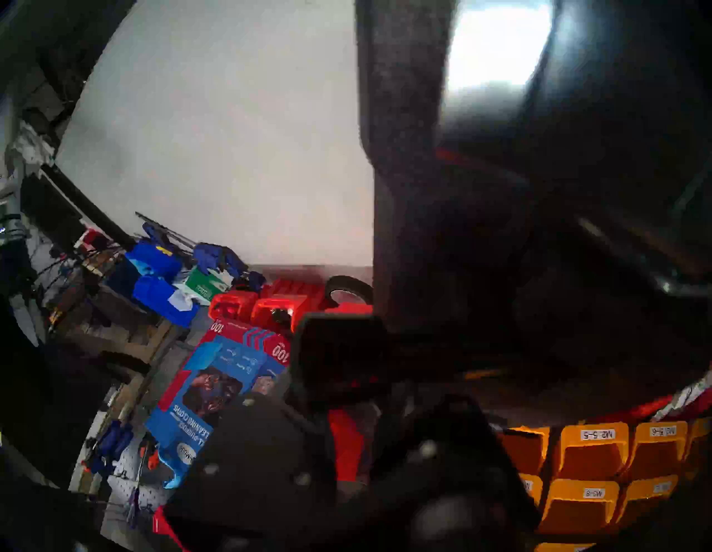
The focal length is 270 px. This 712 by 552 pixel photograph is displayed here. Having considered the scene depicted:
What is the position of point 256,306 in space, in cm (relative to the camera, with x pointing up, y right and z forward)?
(-5.4, -18.0, 48.5)

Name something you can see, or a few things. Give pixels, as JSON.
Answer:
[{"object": "dark case", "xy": [424, 193]}]

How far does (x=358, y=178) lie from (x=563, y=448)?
40.7cm

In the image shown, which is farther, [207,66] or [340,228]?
[340,228]

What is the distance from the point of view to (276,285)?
62.0cm

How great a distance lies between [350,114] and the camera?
25.8 cm

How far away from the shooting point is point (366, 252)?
0.442 metres

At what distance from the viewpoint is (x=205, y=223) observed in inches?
21.35

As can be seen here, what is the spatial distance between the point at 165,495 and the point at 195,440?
1.332ft

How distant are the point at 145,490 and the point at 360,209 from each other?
33.99 inches

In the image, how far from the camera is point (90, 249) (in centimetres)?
85.9

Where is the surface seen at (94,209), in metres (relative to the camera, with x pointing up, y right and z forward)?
(0.238, -0.920, 0.789)

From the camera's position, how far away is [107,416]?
0.870 metres

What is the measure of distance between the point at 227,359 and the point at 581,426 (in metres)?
0.504

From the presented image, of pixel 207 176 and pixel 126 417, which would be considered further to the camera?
pixel 126 417

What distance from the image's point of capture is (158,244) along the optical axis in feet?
2.287

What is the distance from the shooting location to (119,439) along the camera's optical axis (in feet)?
1.866
